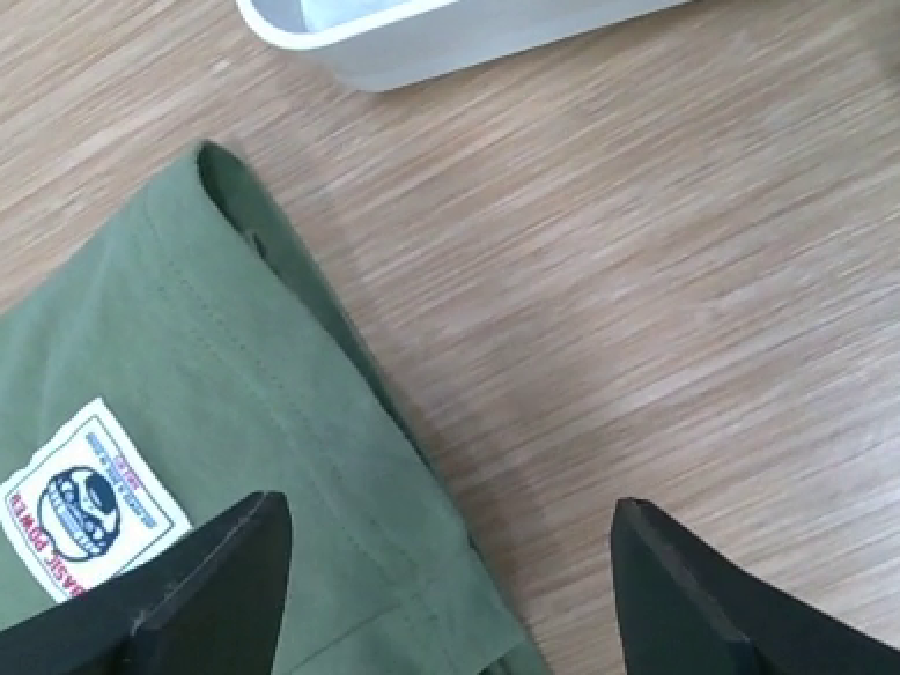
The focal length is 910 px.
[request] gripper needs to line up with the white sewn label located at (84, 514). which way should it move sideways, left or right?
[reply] left
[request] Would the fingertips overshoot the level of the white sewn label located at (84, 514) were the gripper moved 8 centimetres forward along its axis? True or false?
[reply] True.
